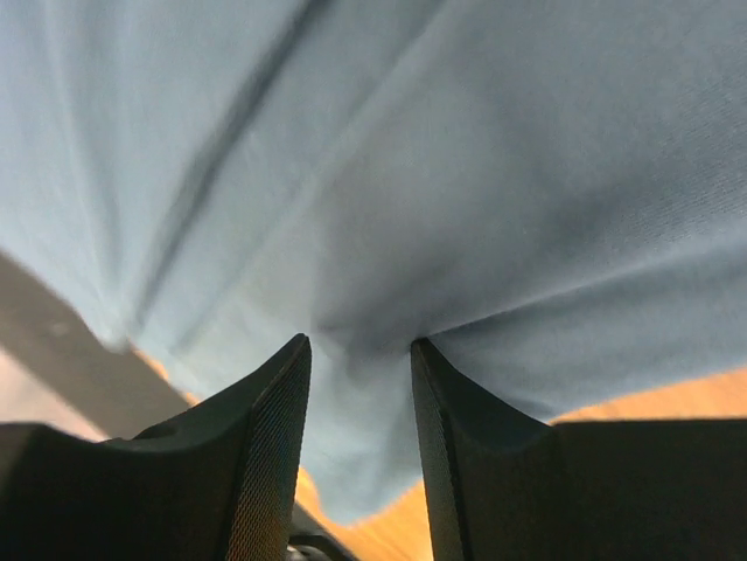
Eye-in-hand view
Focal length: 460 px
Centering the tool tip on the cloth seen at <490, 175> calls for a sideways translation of 3 cm to the right.
